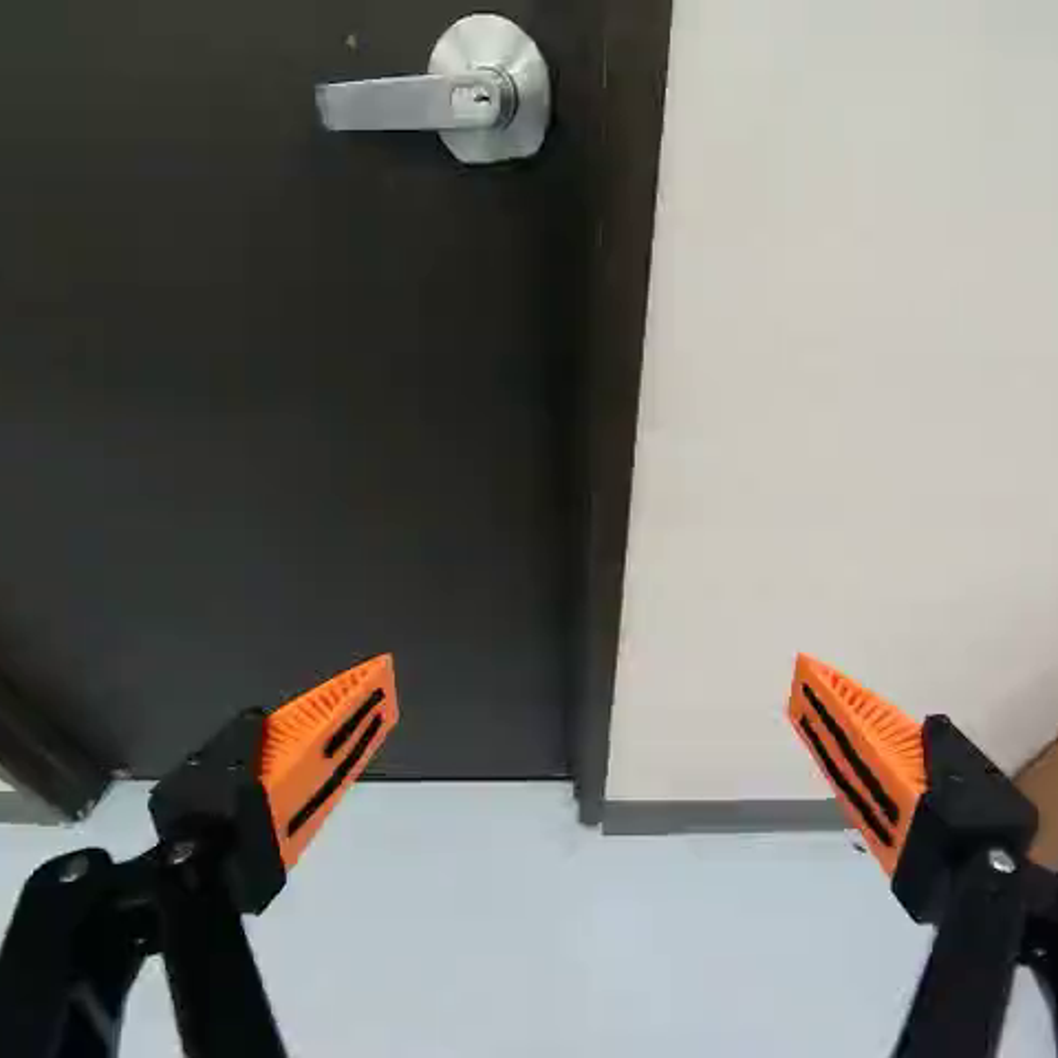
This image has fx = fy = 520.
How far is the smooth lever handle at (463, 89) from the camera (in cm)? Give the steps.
Real size ≈ 14.7 cm
Edge pixels: (316, 89), (549, 89)
Apparent size = 549 - 316 = 233 px
Depth = focal length · real size / apparent size = 520 · 14.7 / 233 = 32.8 cm
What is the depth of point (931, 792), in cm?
11.5
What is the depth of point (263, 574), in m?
0.646
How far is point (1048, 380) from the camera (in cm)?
41.8
